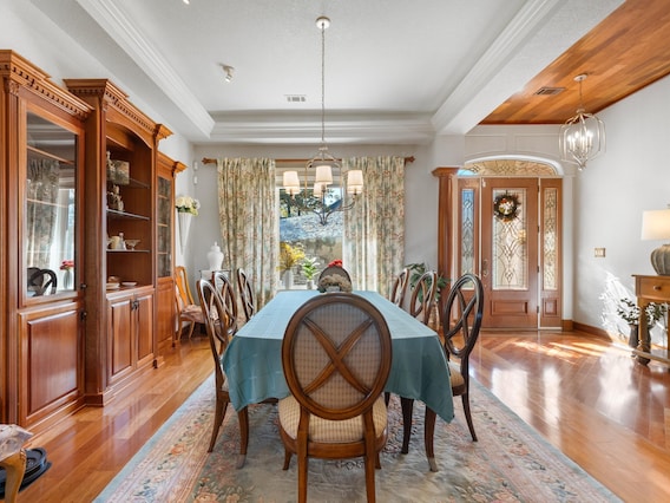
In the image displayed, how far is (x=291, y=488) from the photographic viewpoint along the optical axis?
1.88 metres

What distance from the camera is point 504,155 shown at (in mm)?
5772

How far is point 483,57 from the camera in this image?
3619 millimetres

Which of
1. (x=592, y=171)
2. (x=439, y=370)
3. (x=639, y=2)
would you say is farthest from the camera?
(x=592, y=171)

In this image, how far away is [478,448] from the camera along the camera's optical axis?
2.30 meters

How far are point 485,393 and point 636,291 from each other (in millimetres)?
2397

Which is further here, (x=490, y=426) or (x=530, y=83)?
(x=530, y=83)

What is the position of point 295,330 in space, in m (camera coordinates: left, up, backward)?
(0.16, -0.31, -1.51)

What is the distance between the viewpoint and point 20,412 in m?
2.22

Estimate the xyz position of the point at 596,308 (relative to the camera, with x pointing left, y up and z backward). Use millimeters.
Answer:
(-3630, -796, -5397)

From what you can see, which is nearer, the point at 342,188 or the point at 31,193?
the point at 31,193

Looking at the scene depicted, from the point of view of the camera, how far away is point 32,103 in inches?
91.5

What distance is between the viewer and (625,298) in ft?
15.9

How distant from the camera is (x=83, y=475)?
1.96 meters

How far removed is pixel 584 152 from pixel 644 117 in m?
1.06

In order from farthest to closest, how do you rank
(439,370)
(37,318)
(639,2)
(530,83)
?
(530,83)
(639,2)
(37,318)
(439,370)

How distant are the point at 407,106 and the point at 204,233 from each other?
3422mm

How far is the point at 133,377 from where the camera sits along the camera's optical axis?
3.38 meters

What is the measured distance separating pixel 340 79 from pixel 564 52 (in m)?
2.11

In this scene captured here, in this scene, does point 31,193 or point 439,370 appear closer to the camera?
point 439,370

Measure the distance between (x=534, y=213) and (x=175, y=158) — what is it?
527 centimetres

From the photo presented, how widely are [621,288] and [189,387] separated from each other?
5.24 m

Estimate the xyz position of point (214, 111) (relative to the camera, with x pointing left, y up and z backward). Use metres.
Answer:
(1.64, 1.89, -5.08)
